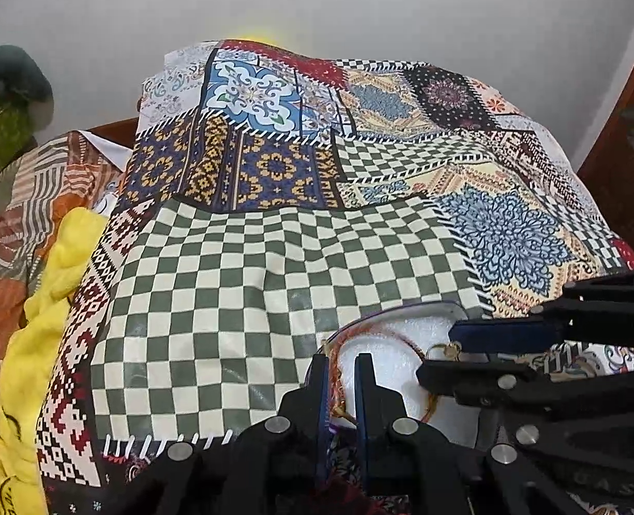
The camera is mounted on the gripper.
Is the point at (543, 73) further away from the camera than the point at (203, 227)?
Yes
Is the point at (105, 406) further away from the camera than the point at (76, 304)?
No
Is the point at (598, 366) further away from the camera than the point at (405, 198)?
No
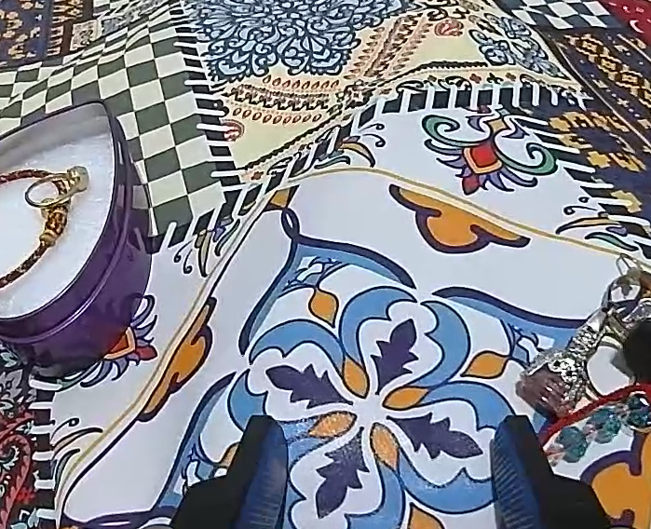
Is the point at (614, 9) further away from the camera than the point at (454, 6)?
Yes
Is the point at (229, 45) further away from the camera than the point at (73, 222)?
Yes
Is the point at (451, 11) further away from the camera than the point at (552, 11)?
No
